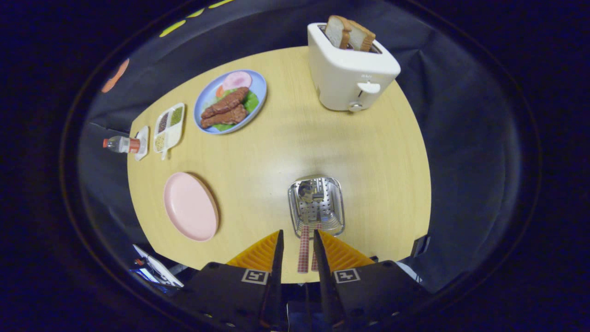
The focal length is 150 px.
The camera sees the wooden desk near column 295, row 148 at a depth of 0.304 meters.
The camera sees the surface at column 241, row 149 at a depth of 0.309 meters.
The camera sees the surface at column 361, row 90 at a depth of 0.184 meters.
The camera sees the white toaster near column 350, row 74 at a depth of 0.151 meters.
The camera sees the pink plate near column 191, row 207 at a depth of 0.304 meters.
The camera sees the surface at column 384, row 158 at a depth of 0.294 meters.
